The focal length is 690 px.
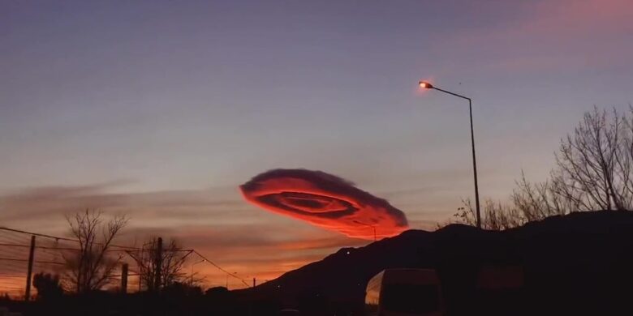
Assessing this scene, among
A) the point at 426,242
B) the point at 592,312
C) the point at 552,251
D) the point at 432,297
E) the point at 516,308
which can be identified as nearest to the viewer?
the point at 432,297

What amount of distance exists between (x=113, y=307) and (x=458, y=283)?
35.4 metres

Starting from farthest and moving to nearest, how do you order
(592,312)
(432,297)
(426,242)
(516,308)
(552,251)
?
(426,242)
(552,251)
(592,312)
(516,308)
(432,297)

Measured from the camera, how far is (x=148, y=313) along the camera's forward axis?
67.5 metres

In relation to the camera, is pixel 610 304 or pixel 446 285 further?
pixel 446 285

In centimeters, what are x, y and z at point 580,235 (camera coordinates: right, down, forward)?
(1890, 555, 4916)

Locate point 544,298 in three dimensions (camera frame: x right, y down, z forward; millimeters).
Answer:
(14830, 9140, 44594)

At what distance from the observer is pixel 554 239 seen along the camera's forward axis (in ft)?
163

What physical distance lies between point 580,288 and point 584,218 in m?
5.85

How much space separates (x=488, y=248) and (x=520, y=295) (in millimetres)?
17483

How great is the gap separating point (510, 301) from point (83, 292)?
52026mm

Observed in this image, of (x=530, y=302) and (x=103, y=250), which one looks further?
(x=103, y=250)

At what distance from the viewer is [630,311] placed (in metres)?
40.3

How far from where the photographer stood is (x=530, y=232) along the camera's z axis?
5209cm

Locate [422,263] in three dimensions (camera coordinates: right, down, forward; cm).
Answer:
(968, 968, 6281)

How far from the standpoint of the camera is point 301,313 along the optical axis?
59.1m

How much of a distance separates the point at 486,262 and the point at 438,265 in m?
14.0

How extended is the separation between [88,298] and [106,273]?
1074 centimetres

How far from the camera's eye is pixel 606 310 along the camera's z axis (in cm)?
4191

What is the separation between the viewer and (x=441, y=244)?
5909 cm

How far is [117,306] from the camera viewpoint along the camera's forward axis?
6869cm

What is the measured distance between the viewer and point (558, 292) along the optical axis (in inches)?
1795
